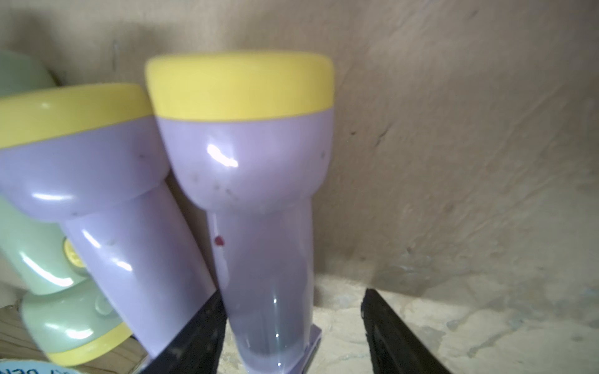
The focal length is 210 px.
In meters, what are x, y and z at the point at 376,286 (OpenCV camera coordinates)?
(0.040, 0.046, 0.104)

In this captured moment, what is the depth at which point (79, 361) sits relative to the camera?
0.095 m

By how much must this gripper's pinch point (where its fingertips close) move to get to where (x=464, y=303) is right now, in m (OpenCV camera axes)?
(0.079, 0.001, 0.004)

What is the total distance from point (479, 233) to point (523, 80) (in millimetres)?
53

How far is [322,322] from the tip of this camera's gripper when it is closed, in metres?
0.037

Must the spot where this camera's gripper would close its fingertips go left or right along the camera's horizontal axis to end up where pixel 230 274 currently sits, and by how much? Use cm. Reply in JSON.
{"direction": "left", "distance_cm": 2.2}

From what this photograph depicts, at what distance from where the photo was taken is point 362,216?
9.1 centimetres

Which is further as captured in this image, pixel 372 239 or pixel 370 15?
pixel 372 239

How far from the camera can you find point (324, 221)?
9.5 centimetres

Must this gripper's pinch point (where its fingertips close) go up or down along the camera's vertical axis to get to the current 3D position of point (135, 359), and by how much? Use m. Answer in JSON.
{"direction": "down", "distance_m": 0.068}

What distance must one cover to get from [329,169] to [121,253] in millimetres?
81

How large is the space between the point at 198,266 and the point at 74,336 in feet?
0.192

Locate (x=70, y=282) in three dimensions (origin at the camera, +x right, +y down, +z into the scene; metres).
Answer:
(-0.096, 0.039, 0.089)

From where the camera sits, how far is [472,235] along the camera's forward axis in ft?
0.282

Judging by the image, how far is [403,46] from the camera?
67mm

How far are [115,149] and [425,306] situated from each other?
0.140m

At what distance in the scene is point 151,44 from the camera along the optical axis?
3.14 inches

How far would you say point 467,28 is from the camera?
0.205 feet

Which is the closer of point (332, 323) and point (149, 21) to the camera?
point (149, 21)

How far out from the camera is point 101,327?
95 millimetres

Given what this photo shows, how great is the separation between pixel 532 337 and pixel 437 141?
10.5 centimetres

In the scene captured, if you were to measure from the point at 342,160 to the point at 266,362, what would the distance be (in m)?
0.081

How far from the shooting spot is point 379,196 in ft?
0.284

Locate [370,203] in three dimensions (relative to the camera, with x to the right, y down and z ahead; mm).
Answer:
(31, 7, 88)

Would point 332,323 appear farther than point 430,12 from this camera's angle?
Yes
